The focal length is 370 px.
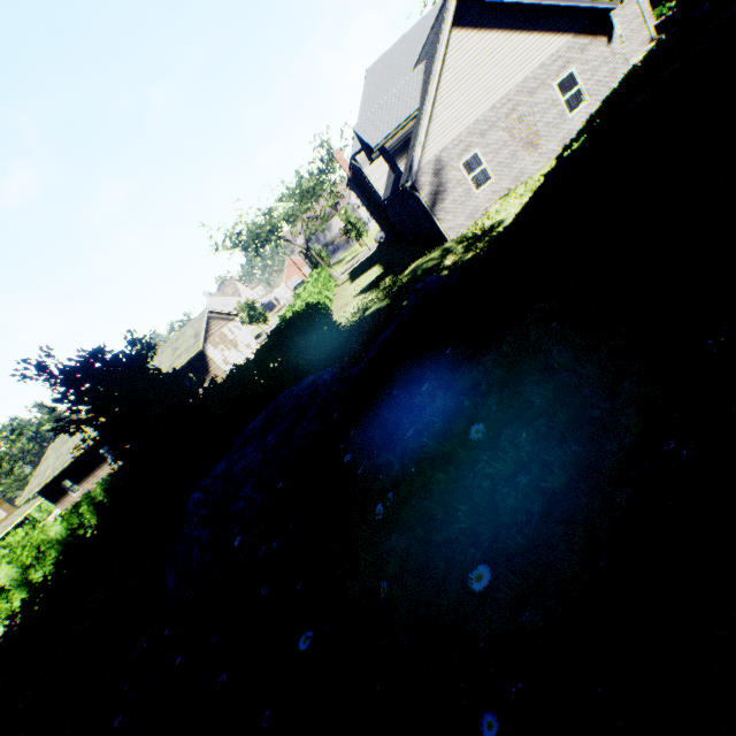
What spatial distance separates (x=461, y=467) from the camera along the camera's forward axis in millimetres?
1531

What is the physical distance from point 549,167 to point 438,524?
18839 millimetres

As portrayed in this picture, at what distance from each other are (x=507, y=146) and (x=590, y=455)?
64.3ft

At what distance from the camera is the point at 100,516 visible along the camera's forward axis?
9.33 metres

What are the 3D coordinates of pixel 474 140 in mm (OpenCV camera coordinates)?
(4765, -10174, 16484)

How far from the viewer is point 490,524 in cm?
117

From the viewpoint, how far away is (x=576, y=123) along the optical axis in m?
16.5

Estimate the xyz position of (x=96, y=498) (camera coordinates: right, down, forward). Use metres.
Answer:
(-12.33, 5.92, 16.69)

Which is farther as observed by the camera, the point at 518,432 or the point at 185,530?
the point at 185,530

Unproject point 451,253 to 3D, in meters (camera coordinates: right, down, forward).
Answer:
(3.57, -4.90, 15.77)

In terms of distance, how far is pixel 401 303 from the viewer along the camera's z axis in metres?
15.4

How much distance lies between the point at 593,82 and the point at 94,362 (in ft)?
70.4

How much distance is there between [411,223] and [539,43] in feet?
34.0

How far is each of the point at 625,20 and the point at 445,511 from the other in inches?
1411

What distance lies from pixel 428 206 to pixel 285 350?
9445 millimetres

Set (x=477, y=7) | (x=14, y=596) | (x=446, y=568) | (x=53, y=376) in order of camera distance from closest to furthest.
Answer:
(x=446, y=568), (x=53, y=376), (x=477, y=7), (x=14, y=596)

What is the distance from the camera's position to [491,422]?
56.7 inches

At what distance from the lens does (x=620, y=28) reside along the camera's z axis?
23.8 m

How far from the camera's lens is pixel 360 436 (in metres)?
2.53

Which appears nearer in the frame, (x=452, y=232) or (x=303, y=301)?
(x=452, y=232)

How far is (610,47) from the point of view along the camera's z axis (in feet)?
51.4

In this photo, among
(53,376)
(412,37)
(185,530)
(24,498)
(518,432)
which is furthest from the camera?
(24,498)

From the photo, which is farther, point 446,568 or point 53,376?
point 53,376
